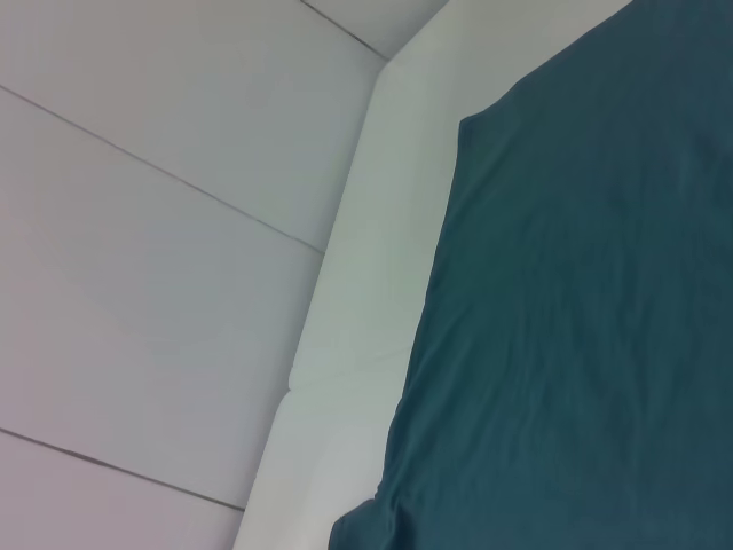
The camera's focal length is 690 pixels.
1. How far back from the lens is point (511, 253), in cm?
59.3 cm.
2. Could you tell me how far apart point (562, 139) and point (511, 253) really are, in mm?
109 mm.
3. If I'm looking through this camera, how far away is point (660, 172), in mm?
481 mm.
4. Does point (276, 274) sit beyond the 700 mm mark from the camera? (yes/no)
Yes.
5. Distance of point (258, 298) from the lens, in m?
0.974 m.
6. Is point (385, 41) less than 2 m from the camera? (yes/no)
Yes.
